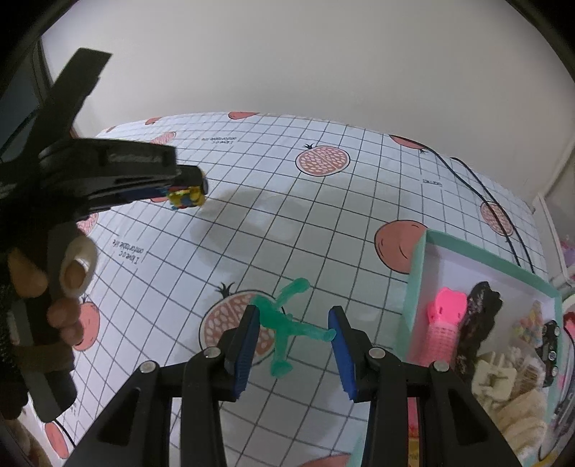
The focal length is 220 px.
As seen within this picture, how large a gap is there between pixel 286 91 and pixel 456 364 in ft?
1.473

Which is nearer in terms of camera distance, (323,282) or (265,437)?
(265,437)

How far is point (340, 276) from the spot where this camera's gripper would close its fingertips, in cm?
6.1

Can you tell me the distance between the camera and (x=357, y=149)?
0.896 feet

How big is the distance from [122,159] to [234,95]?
1.244 ft

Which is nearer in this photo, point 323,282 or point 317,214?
point 323,282

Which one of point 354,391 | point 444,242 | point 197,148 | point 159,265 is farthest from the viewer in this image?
point 197,148

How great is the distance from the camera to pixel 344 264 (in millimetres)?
180

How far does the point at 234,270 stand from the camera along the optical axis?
18.4 centimetres

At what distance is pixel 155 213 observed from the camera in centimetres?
23.6

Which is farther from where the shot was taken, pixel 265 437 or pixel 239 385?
pixel 265 437

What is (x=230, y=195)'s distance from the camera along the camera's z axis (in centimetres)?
23.7

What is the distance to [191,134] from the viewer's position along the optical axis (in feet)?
1.129

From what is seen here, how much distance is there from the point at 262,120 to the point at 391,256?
0.327 meters

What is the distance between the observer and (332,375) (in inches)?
5.24

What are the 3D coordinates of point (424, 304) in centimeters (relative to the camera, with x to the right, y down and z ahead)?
(10.6, 4.4, 15.3)

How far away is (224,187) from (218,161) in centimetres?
6.6

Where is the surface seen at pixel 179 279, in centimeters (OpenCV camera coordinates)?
(-10.3, 2.6, 18.3)

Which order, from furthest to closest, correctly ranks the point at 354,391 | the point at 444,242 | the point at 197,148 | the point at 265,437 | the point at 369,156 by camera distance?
the point at 197,148 → the point at 369,156 → the point at 444,242 → the point at 265,437 → the point at 354,391

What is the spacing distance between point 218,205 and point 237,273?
0.090 metres

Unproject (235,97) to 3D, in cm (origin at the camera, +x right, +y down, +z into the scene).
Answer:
(-11.7, -30.9, 35.8)

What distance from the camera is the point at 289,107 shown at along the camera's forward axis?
1.162ft

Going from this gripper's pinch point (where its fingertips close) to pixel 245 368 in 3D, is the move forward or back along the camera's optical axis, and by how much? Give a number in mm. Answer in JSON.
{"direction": "back", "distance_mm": 51}

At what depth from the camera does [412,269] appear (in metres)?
0.165

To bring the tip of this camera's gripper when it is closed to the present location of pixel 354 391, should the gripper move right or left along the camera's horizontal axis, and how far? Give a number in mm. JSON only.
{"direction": "right", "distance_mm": 20}

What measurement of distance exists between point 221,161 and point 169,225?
12.1 cm

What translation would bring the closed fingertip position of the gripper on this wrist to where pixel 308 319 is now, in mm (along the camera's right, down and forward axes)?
(10, 14, 28)
